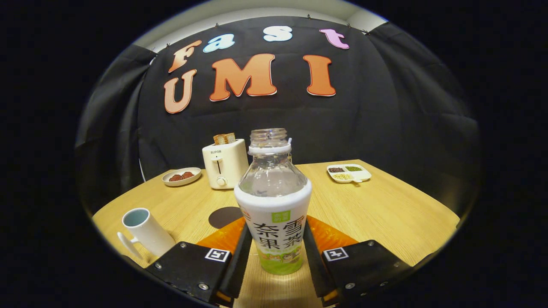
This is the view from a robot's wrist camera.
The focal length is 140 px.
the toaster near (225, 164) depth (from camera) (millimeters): 405
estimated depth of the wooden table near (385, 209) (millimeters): 240
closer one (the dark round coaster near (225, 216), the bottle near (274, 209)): bottle
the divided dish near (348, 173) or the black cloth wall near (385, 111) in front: divided dish
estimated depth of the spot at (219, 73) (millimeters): 572
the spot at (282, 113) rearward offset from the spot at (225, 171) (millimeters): 214
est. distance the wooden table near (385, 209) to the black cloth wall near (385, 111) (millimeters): 664
